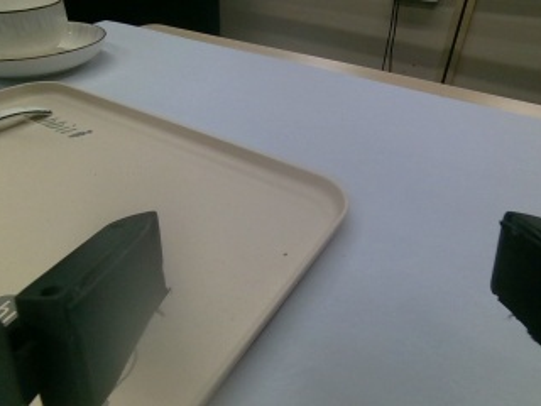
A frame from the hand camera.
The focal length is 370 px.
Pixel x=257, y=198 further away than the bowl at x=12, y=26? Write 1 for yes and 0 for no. 0
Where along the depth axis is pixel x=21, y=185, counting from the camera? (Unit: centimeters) Around 27.8 centimeters
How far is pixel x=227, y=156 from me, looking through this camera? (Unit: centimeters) Around 30.2 centimeters
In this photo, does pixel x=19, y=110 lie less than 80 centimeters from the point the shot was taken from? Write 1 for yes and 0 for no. 1
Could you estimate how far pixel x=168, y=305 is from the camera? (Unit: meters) Around 0.194 meters
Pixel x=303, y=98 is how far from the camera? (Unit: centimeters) Around 40.0 centimeters
